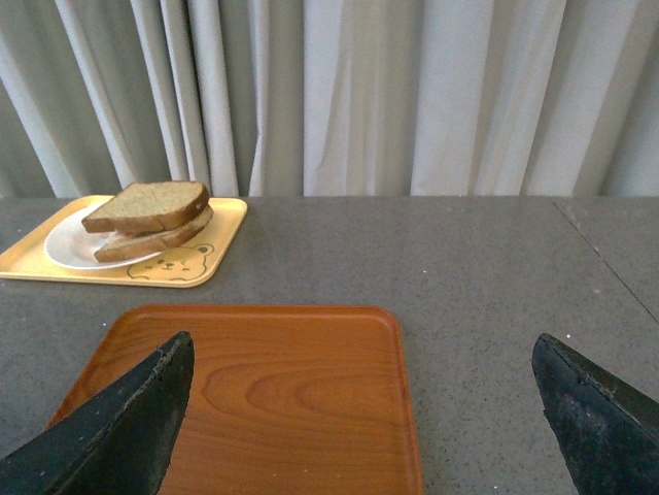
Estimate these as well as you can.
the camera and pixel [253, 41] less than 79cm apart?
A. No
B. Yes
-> B
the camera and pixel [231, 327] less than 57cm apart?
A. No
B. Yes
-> B
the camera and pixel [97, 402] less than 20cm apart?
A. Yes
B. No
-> A
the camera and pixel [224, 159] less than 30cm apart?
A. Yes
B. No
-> B
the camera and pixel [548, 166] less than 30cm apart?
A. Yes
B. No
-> B
